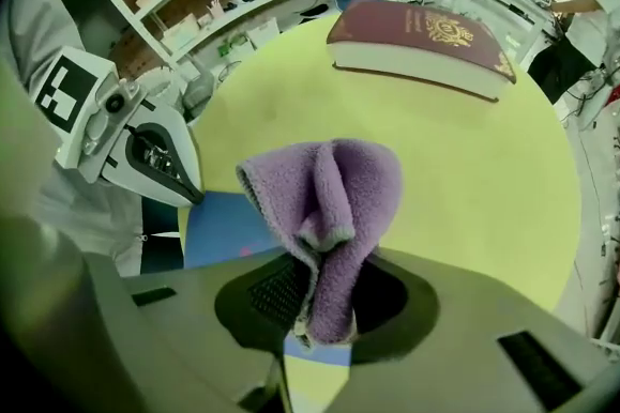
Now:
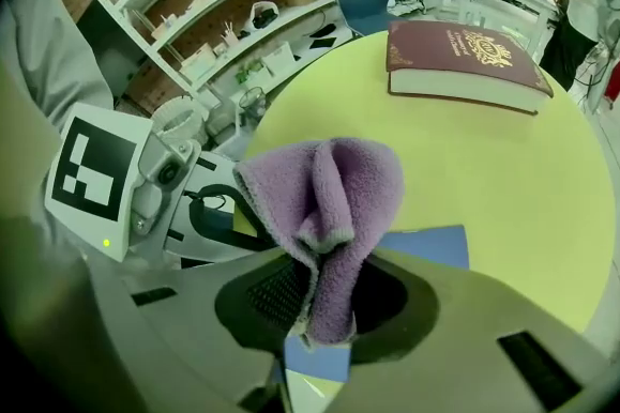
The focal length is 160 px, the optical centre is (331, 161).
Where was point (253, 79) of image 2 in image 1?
[235, 53]
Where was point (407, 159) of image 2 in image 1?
[336, 132]
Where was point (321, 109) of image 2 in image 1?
[270, 81]
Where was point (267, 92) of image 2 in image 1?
hidden
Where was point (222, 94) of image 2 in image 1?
[203, 67]
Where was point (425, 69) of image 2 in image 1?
[368, 42]
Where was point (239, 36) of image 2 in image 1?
[225, 8]
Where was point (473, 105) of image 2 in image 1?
[424, 85]
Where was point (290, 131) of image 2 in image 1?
[238, 100]
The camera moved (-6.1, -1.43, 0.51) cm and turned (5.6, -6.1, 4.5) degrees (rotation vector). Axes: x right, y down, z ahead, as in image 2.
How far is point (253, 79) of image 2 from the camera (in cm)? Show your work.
Match in image 1: (235, 53)
Lens distortion: too large to triangulate
Estimated depth ~ 123.6 cm
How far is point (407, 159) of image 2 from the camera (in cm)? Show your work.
Match in image 1: (336, 132)
Lens distortion: small
With the camera's turn undone = (336, 132) rotated by (-5.6, 6.1, -4.5) degrees = (351, 147)
Parallax in x = 351 - 407 = -56 px
Pixels from centre = 351 - 331 = 20 px
Depth = (focal length * move right - pixels from centre * move ahead) / parallax = (160 * (-6.1) - 20 * 0.51) / (-56) = (-976 - 10.2) / (-56) = -986.2 / (-56) = 17.6 cm
